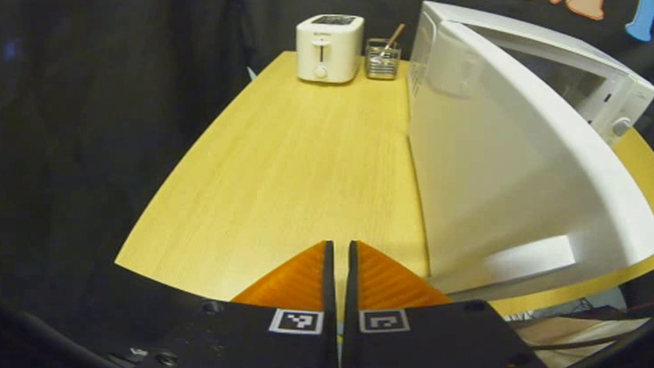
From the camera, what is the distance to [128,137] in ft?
1.42

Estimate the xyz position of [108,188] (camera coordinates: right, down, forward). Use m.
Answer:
(-0.403, 0.028, 0.411)

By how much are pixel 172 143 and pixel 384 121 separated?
45.8 centimetres

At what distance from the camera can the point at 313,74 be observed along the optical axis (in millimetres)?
544

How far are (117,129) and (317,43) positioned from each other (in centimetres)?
42.3

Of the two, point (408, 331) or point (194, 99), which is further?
point (194, 99)

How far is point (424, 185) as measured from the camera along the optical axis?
33.7cm

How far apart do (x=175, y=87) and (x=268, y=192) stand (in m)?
0.38

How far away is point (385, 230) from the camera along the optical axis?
32.5cm

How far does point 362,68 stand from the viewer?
0.65 m

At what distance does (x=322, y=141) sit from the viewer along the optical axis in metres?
0.44

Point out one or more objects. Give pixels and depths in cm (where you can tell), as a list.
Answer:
- bare tabletop (281, 176): 38.2 cm
- white toaster (330, 48): 49.0 cm
- open door (518, 176)
- small clear holder (383, 58)

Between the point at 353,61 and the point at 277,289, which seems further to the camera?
the point at 353,61

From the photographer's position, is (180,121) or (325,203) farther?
(180,121)

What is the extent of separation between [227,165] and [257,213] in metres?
0.10

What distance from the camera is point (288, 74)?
24.49 inches

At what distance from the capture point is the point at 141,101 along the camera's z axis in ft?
1.43

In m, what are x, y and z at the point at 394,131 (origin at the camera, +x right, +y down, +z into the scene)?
(0.117, -0.101, 0.470)
